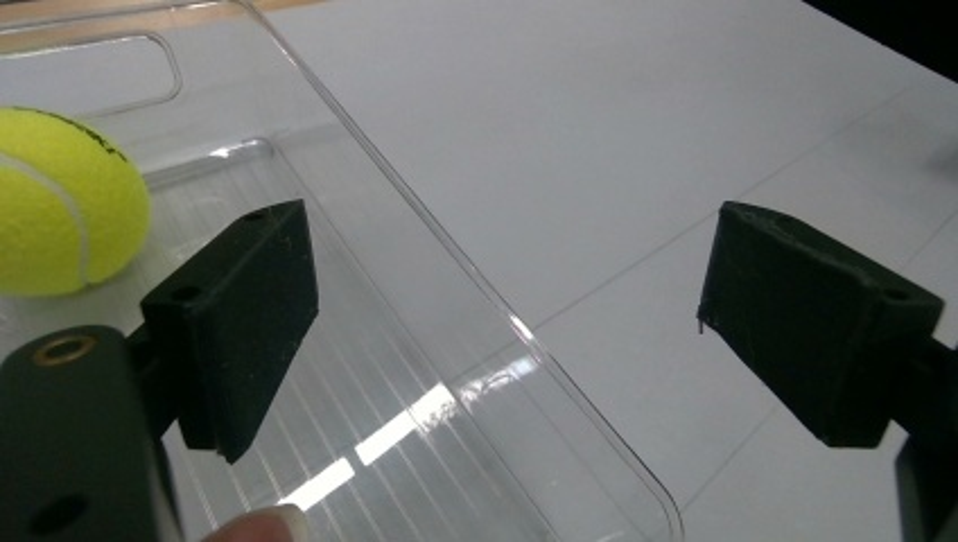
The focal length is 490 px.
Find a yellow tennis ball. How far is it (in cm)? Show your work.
Position in the image: (62, 204)
Endpoints: (75, 123), (75, 290)
Span in the image = 290 - 123 = 167 px
Actual span ~ 6.0 cm
Distance = focal length * actual span / span in the image = 490 * 6.0 / 167 = 17.6 cm
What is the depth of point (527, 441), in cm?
19.0
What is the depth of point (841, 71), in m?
0.447
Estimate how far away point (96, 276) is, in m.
0.184
